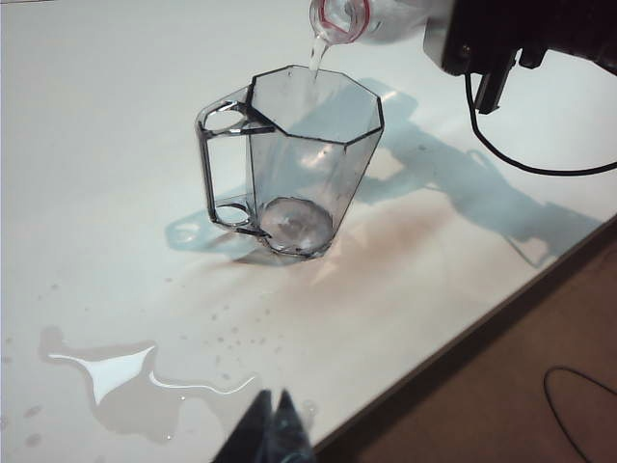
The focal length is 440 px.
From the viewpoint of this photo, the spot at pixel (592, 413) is 109.1 centimeters away.
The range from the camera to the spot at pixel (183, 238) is 30.1 centimeters.
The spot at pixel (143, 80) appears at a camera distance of 42.7 centimeters.
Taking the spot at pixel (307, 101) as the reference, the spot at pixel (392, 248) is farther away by 4.3 centimeters.
